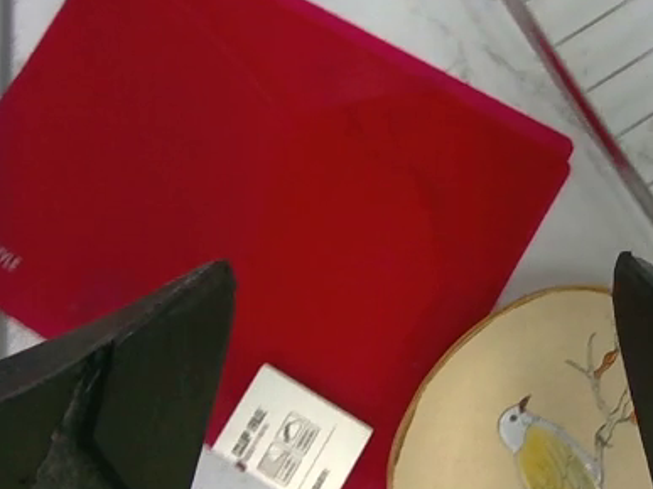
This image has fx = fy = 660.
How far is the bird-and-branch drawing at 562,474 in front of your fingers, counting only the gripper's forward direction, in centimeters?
2.4
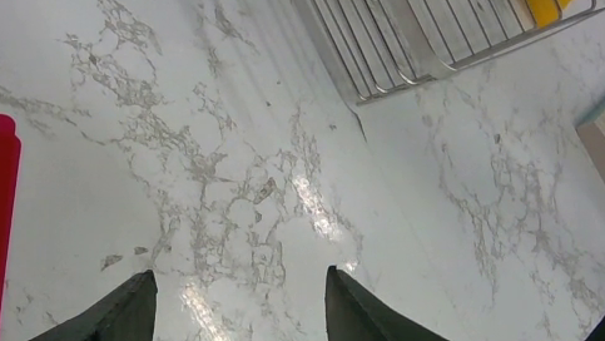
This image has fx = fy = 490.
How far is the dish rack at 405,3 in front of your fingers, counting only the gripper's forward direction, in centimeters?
24.1
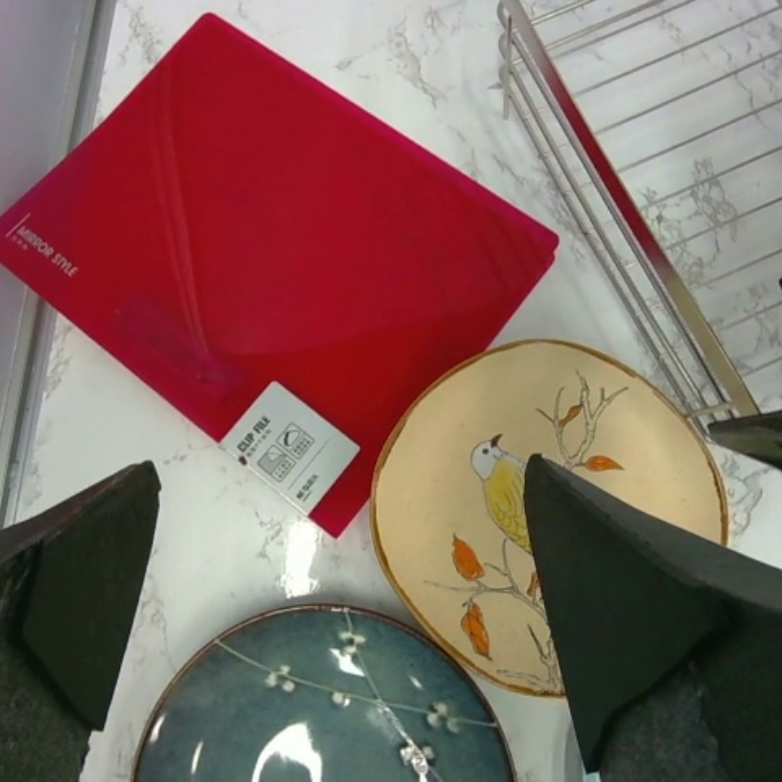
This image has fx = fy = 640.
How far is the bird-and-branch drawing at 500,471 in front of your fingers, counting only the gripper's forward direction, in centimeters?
13.0
